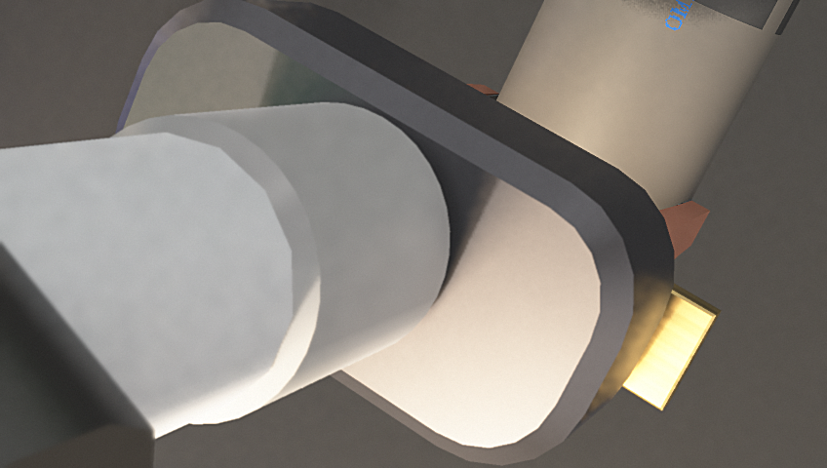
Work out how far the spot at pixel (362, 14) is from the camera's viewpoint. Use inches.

Approximately 26.8 inches

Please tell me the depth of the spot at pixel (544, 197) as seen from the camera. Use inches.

Approximately 8.8 inches

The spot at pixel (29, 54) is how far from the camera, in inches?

Approximately 26.3 inches

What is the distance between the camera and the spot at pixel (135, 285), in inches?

Approximately 6.0 inches

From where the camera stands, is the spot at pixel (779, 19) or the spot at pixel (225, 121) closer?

The spot at pixel (225, 121)

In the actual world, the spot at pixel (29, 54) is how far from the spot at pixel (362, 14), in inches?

Approximately 6.6 inches

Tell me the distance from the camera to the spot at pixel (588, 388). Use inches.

Approximately 9.0 inches

